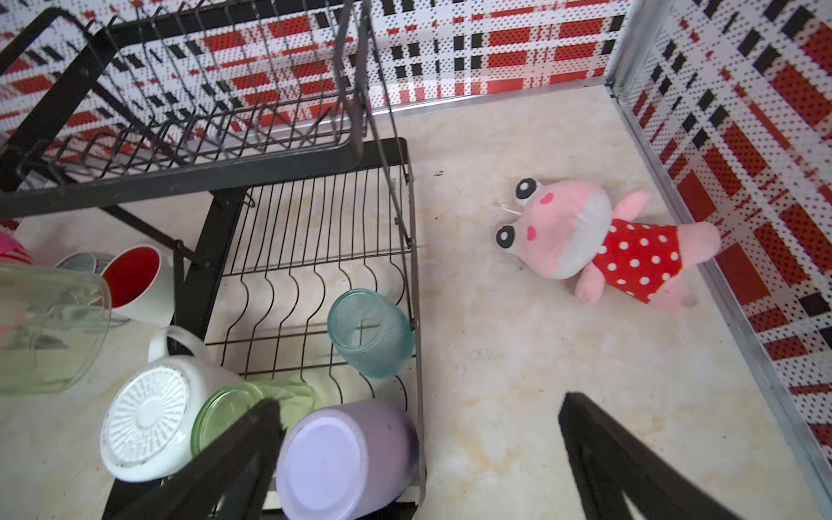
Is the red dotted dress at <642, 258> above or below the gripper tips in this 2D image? above
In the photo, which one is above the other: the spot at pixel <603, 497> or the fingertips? the fingertips
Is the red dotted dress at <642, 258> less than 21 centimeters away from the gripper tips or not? no
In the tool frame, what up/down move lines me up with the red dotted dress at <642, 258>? 5.2 centimeters down
